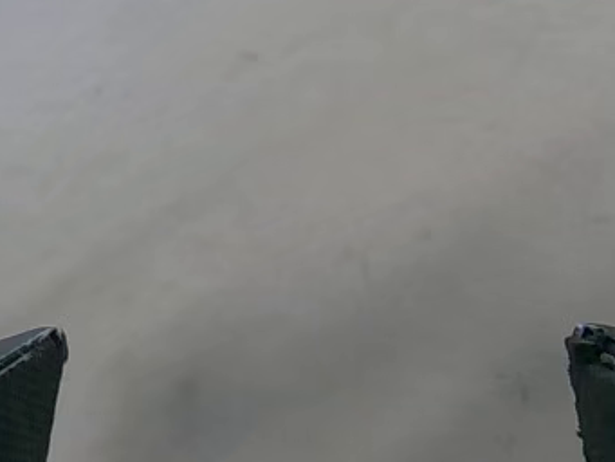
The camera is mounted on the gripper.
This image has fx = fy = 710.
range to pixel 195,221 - 0.135 m.
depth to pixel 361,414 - 0.113 m.
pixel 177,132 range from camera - 0.146 m.
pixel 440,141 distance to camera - 0.146 m.
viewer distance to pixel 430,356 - 0.119 m.
